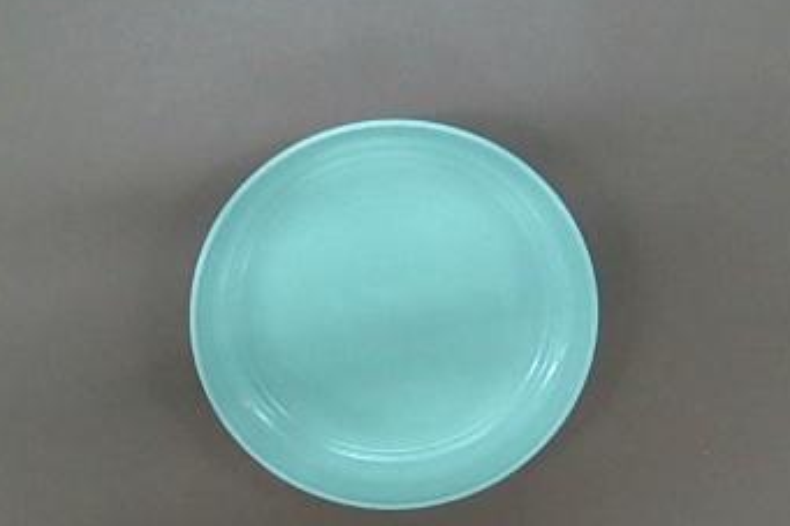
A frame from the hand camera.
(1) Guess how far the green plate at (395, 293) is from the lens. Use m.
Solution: Roughly 0.451 meters.
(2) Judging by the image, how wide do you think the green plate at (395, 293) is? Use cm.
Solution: roughly 19.7 centimeters
